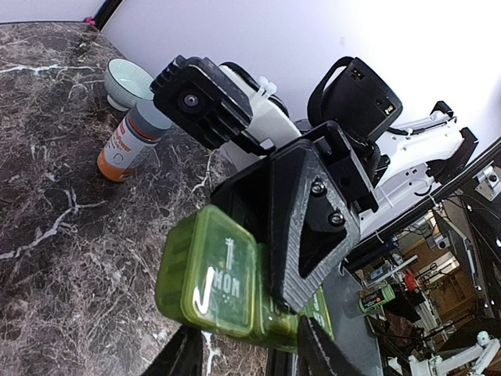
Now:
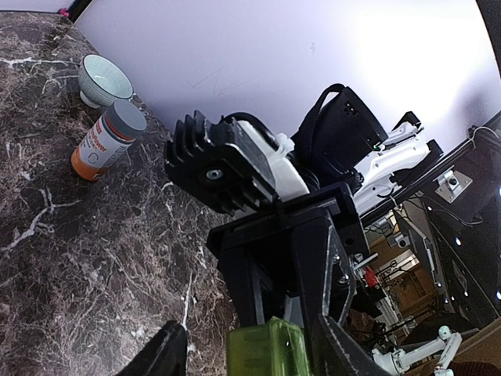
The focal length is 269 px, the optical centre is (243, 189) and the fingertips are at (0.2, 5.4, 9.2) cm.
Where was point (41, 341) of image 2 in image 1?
[58, 339]
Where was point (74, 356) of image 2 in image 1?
[91, 355]
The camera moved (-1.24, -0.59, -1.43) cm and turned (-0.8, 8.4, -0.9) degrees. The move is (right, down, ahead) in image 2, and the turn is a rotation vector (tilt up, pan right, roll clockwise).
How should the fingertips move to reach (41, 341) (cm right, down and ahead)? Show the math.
Same point in image 1: (58, 339)
Lens distortion: too large to triangulate
Depth ~ 15.9 cm
Right of the camera ~ -17.3 cm
Down from the camera ~ 13.1 cm
Offset = (right, down, depth) - fingertips = (-17.3, 13.1, 15.9) - (0.2, 5.4, 9.2) = (-17.5, 7.7, 6.7) cm
Would closing now pinch that exact spot? no
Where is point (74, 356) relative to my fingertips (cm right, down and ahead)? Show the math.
Same point in image 1: (91, 355)
Lens distortion: too large to triangulate
Depth ~ 17.7 cm
Right of the camera ~ -15.3 cm
Down from the camera ~ 15.1 cm
Offset = (right, down, depth) - fingertips = (-15.3, 15.1, 17.7) - (0.2, 5.4, 9.2) = (-15.5, 9.7, 8.5) cm
Would closing now pinch that exact spot? no
